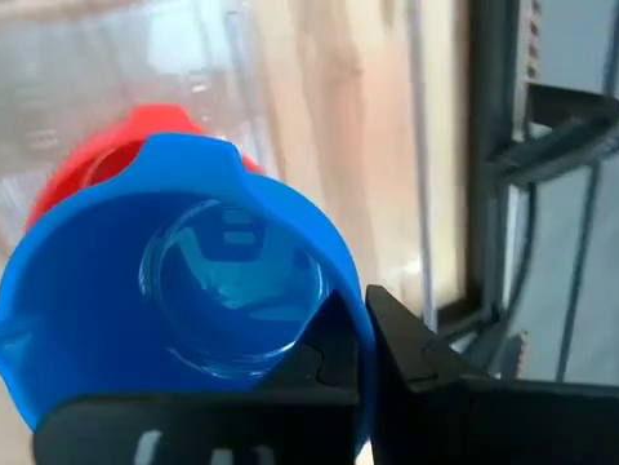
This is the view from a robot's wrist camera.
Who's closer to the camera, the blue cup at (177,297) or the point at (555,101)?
The blue cup at (177,297).
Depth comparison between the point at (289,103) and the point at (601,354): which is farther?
The point at (601,354).
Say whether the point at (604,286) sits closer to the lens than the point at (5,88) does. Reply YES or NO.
NO.
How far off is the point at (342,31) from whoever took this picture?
0.201 m.
